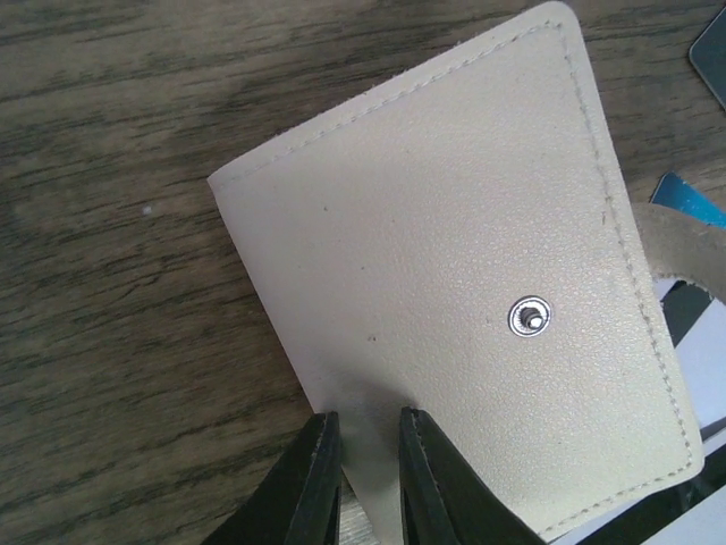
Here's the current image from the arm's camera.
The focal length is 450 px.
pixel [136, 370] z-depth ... 9.3 cm
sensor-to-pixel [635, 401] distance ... 9.5 cm
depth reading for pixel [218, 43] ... 9.5 cm
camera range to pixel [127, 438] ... 9.3 cm
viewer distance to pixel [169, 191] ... 9.3 cm
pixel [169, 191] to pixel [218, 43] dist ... 3.3 cm
